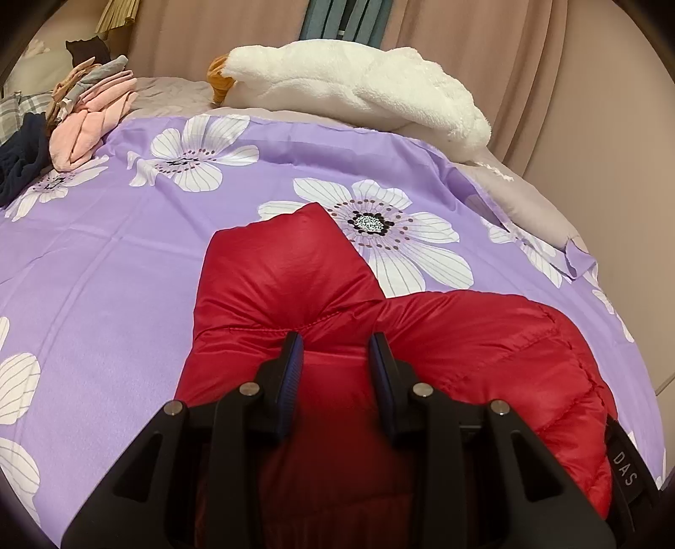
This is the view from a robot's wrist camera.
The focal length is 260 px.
sensor-to-point column 341, row 213 distance (centimetres): 27.6
point column 514, row 171 z-depth (centimetres): 101.1
point column 148, row 240 depth (from camera) (centimetres): 17.9
point column 454, row 297 camera range (centimetres): 15.0
depth of point column 287, row 129 (centimetres): 32.6
